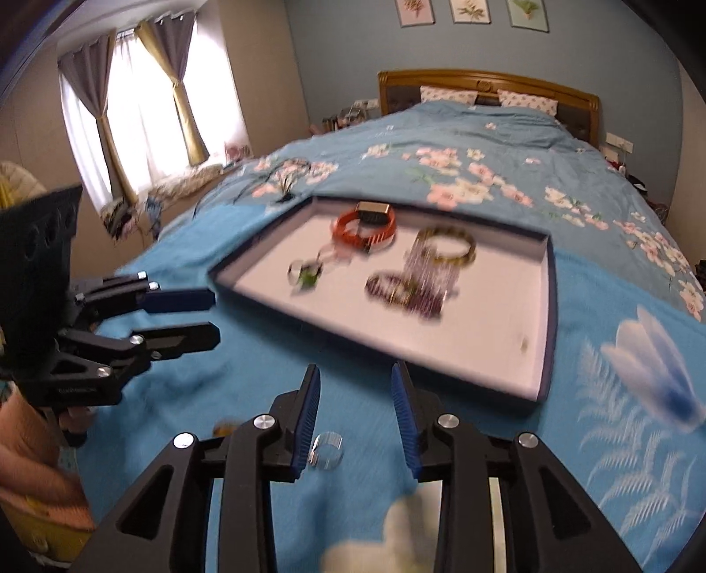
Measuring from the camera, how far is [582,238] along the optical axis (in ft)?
1.213

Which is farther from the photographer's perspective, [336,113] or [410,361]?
[336,113]

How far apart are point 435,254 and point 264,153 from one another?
2.573 meters

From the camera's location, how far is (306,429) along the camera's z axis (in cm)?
8.5

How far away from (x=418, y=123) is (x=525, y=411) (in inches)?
62.50

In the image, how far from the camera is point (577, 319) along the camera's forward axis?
6.74 inches

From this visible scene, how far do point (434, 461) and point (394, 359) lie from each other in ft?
0.292

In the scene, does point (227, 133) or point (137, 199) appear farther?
point (227, 133)

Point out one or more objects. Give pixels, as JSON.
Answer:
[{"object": "small ring", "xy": [325, 450]}]

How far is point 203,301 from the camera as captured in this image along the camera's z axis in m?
0.172

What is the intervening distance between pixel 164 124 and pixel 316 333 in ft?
8.703

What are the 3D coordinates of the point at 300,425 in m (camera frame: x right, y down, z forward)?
(-0.018, 0.039, 0.081)

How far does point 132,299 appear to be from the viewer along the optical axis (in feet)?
0.482

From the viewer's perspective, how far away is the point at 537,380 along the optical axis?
13.9cm

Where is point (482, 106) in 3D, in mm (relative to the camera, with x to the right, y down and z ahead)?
(861, -1346, 1313)

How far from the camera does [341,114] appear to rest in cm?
215.8

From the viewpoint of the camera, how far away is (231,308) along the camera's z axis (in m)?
0.244
